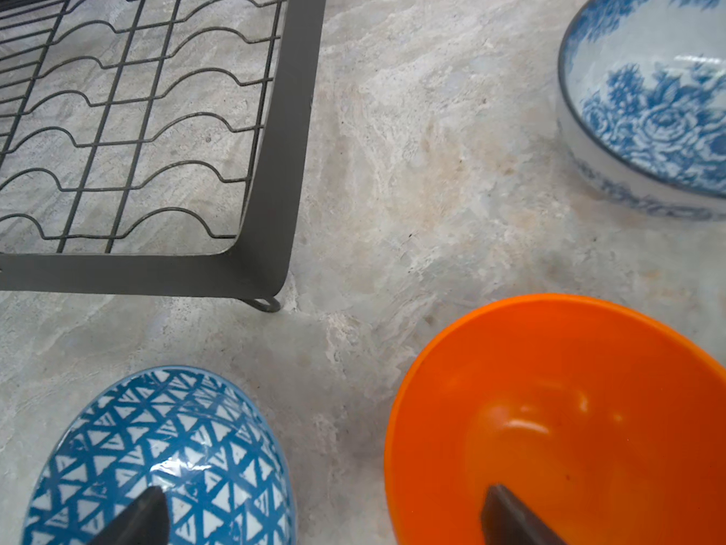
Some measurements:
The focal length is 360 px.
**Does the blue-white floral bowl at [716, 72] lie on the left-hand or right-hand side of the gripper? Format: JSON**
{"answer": "right"}

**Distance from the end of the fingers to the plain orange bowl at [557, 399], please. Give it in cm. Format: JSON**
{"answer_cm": 11}

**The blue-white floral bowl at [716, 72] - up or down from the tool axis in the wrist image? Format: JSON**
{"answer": "up"}

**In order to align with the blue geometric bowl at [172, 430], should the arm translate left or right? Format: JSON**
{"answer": "left"}

